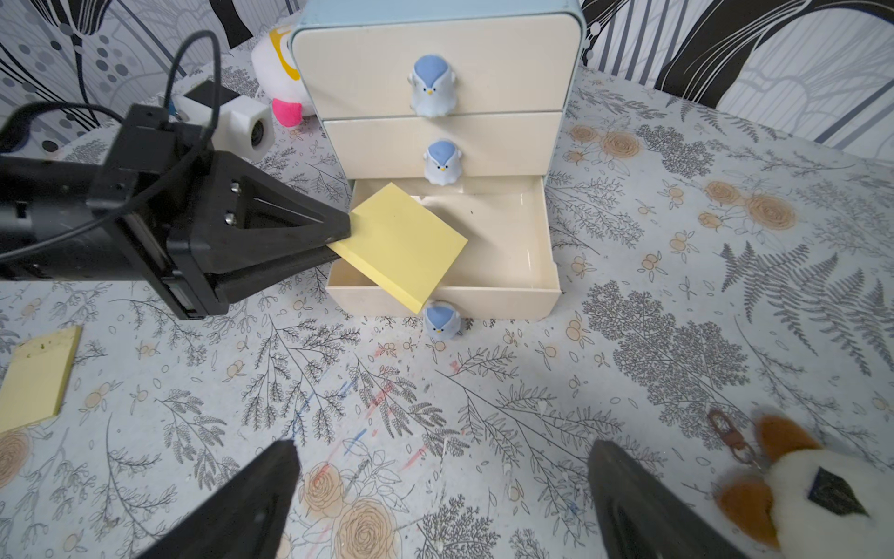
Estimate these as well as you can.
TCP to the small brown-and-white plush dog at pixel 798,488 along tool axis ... 0.048 m.
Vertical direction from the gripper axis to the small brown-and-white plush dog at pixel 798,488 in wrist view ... Down.
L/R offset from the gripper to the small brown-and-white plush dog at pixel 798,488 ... Right: 0.199 m.
